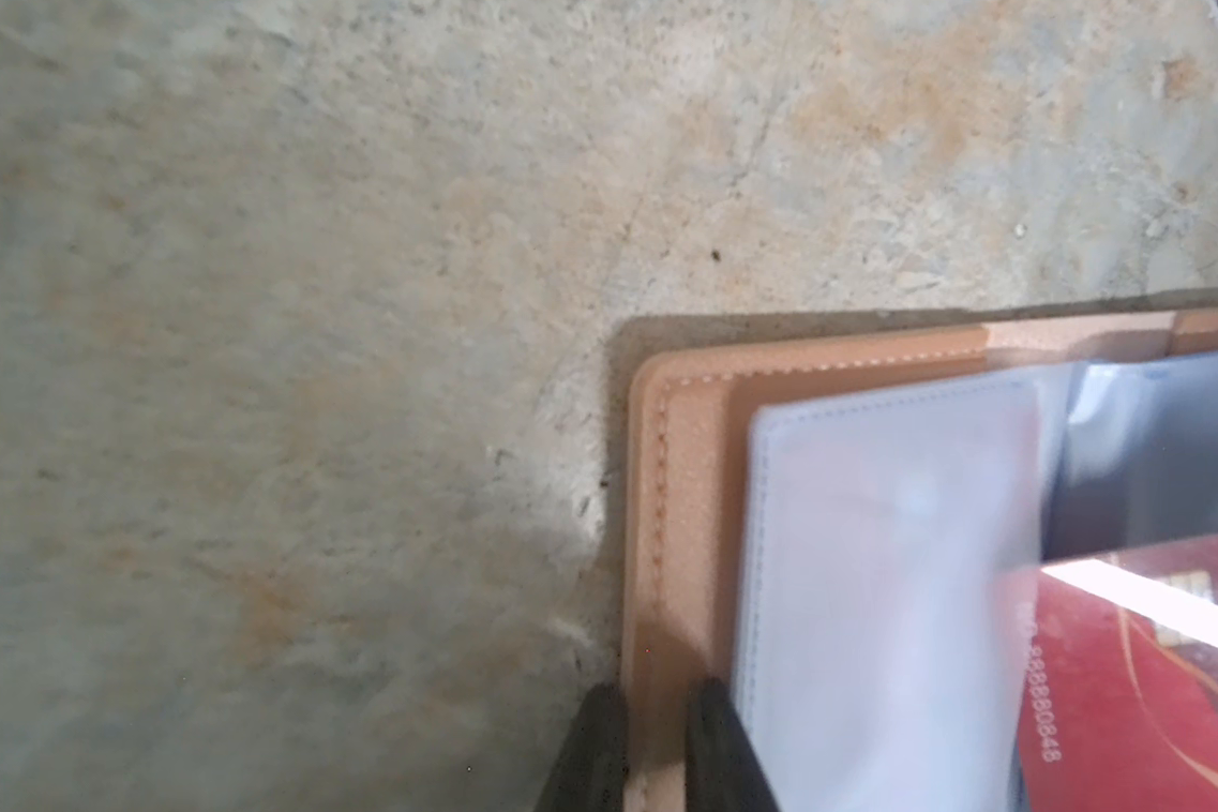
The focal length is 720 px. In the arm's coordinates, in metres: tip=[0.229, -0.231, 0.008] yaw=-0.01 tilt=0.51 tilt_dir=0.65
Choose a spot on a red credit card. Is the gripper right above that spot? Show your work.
Red credit card: at (1177, 638)
Spot straight below the gripper: (639, 710)
Gap right in the image ~ 0.093 m
Gap up in the image ~ -0.006 m, after correcting for the viewing angle (in raw pixels, the point is above the landing spot)
Image right, in the arm's axes = (cos(yaw), sin(yaw)) = (cos(-0.01), sin(-0.01)) = (1.000, -0.010)
Image up, in the arm's axes = (-sin(yaw), cos(yaw)) = (0.010, 1.000)
Move = gap right * image right + gap up * image up = 0.093 * (1.000, -0.010) + (-0.006) * (0.010, 1.000) = (0.093, -0.007) m
Target = tip + move = (0.229, -0.231) + (0.093, -0.007) = (0.322, -0.238) m
Length of the move = sqrt(0.093**2 + (-0.007)**2) = 0.093 m
Lined up (within 0.02 m)? 0.093 >= 0.02, so no
